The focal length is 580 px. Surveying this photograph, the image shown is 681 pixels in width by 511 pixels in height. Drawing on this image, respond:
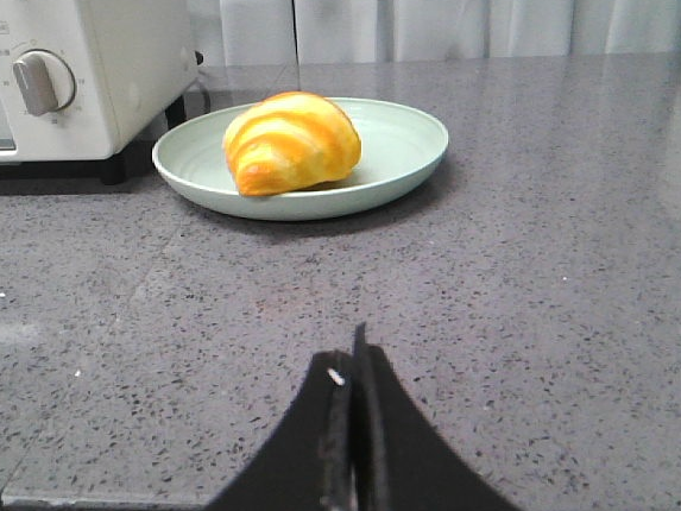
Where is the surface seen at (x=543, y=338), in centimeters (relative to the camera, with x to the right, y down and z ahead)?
(8.4, 3.4, 24.5)

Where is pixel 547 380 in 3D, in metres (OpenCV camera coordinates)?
(0.078, 0.047, 0.223)

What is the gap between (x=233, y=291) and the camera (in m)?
0.285

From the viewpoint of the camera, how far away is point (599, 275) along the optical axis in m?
0.284

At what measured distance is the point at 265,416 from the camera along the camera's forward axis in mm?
213

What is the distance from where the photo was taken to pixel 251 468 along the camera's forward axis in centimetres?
7.6

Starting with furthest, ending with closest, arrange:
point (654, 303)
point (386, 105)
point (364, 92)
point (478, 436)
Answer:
point (364, 92) → point (386, 105) → point (654, 303) → point (478, 436)

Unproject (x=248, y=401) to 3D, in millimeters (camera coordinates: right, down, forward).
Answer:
(-34, 54, 220)

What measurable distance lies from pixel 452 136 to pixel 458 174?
0.265 ft

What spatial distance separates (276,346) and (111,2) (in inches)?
10.08

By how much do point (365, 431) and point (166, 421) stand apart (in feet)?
0.479

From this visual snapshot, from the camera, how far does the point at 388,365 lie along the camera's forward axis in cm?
10.6

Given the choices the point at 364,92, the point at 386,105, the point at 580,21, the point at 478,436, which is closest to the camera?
the point at 478,436

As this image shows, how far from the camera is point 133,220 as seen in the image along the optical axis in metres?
0.357

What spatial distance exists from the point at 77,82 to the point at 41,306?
14.3 centimetres

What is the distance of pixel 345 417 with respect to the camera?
3.59 inches

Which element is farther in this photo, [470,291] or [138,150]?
[138,150]

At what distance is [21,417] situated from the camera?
218mm

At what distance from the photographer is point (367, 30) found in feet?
2.309

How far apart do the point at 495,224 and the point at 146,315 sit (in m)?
0.193

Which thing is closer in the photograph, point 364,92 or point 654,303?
point 654,303

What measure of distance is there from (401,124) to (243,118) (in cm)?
14.5

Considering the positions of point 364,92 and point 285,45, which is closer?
point 364,92
